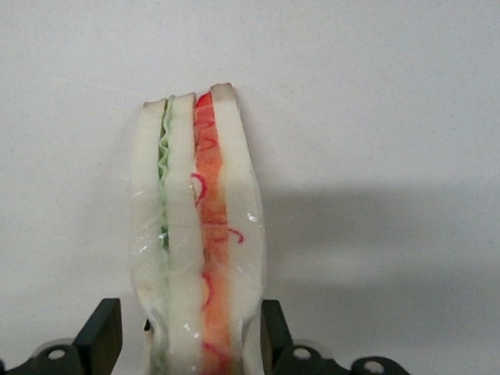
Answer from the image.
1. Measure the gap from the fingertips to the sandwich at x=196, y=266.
approx. 0.041 m
